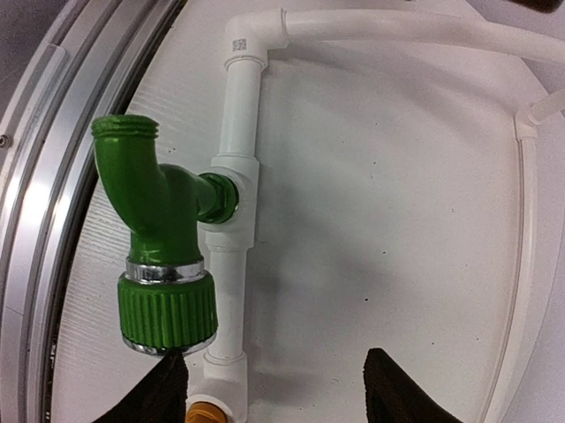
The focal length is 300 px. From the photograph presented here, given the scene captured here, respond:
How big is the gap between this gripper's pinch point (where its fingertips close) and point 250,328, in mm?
147

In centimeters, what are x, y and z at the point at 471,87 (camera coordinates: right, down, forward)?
(25.2, -16.0, 31.3)

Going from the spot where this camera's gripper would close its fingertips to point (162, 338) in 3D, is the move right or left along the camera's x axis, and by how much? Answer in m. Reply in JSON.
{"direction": "left", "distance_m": 0.039}

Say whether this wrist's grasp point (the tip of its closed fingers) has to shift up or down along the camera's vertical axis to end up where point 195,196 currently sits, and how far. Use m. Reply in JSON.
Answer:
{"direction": "up", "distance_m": 0.057}

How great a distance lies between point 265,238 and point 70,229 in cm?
15.0

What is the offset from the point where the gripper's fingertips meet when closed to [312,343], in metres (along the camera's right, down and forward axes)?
(0.030, 0.063, 0.154)

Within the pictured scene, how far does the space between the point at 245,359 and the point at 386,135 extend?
23.0 centimetres

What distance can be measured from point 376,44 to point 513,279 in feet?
1.21

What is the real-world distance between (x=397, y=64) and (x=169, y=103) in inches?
9.03

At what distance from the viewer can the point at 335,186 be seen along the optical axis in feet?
0.83

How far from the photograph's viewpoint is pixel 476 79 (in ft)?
1.04

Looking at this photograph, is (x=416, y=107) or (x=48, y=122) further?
(x=416, y=107)

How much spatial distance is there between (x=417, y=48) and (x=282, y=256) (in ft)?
0.89

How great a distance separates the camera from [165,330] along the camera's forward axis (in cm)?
8.9

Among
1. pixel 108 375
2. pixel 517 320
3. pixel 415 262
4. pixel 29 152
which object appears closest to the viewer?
pixel 29 152

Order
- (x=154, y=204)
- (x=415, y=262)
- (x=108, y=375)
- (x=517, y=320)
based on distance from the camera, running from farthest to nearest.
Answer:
(x=517, y=320) → (x=415, y=262) → (x=108, y=375) → (x=154, y=204)

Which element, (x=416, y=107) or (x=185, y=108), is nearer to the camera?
(x=185, y=108)

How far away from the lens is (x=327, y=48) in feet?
0.82

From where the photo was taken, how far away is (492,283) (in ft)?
1.06

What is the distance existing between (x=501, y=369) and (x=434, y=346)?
0.595 ft

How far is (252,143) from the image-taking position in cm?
20.6

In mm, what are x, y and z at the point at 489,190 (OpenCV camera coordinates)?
(270, -27, 319)

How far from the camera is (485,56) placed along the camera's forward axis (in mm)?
328

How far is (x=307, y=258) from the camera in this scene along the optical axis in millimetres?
246

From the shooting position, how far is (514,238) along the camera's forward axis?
0.34 meters

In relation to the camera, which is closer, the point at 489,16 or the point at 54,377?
the point at 54,377

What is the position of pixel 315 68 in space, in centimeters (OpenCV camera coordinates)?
(3.5, -12.8, 24.8)
